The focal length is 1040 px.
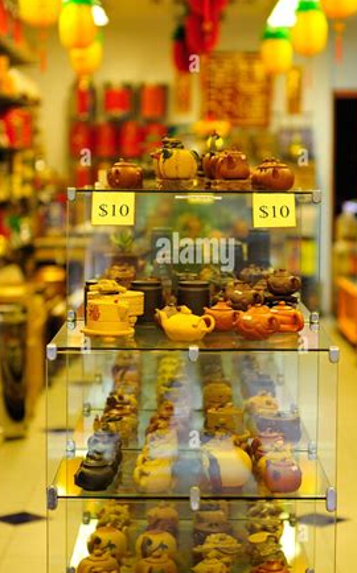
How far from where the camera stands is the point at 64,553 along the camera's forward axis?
3102 mm

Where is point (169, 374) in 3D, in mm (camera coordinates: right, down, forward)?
(-28, 284, 3349)

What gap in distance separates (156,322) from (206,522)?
0.61 m

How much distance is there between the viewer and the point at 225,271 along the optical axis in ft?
10.9

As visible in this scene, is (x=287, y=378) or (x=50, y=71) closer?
(x=287, y=378)

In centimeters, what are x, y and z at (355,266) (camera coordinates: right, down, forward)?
(186, -22, 1089)

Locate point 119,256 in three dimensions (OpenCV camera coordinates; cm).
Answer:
(-20, -10, 349)

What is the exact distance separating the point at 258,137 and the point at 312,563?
8.72m

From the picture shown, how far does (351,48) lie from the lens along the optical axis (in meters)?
11.9

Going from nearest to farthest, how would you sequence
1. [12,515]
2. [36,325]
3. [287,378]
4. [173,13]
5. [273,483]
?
[273,483], [287,378], [12,515], [36,325], [173,13]

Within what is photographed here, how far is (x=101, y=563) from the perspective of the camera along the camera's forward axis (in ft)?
9.62

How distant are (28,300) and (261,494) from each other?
4453 millimetres

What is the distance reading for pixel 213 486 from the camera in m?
2.91

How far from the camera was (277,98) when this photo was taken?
1179cm

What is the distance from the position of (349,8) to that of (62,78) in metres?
6.51

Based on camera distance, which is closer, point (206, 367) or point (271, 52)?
point (206, 367)

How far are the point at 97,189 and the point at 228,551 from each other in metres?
1.12

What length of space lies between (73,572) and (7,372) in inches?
132

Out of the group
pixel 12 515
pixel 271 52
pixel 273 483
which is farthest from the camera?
pixel 271 52

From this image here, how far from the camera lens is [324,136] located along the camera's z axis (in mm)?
11801

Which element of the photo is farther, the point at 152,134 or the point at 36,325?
the point at 152,134

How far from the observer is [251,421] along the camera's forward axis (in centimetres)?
314

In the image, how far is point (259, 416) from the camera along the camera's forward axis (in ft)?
10.2
